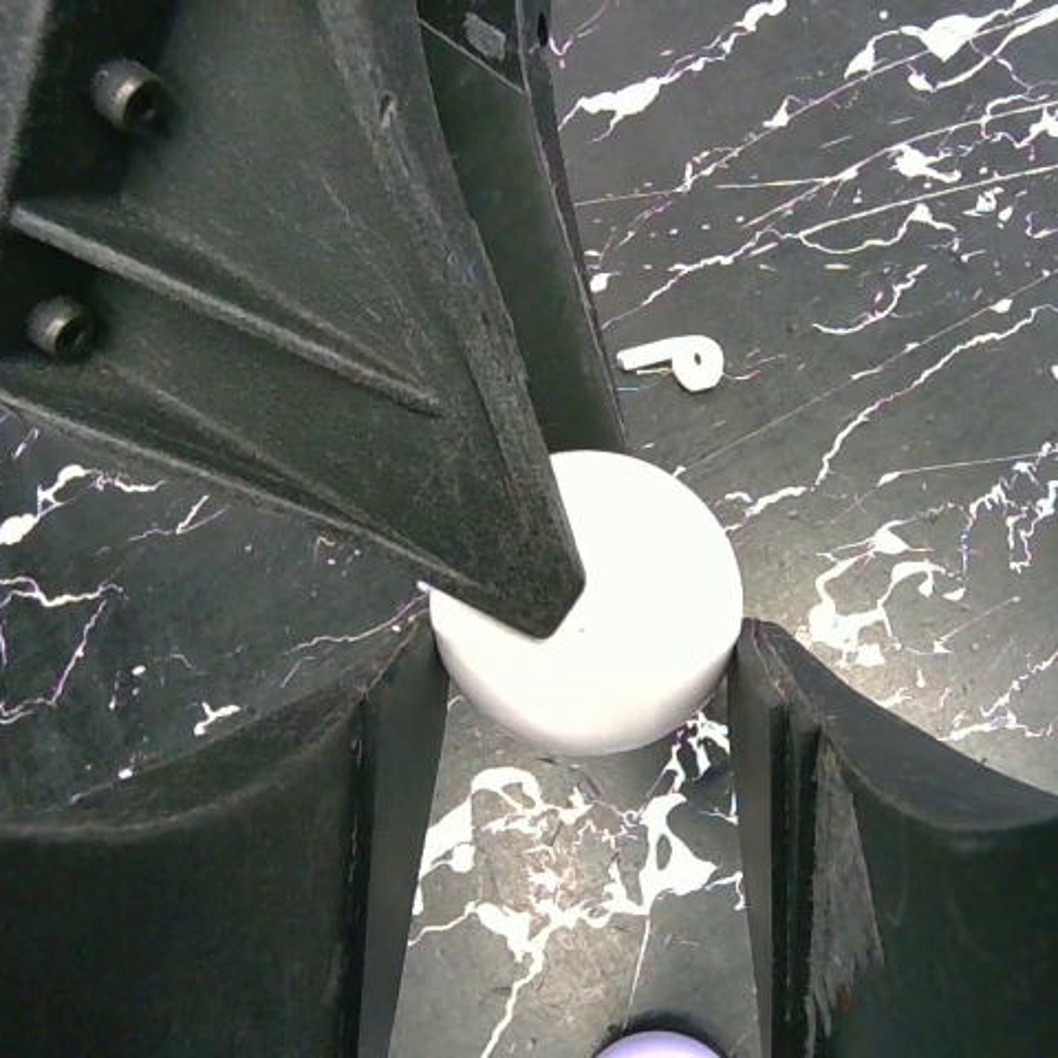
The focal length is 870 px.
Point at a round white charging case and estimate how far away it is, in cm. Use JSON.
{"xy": [616, 609], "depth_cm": 12.9}
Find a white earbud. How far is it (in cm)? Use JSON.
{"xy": [673, 358], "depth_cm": 27.1}
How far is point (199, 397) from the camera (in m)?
0.113
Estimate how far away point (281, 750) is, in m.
0.086
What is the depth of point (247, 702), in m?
0.273
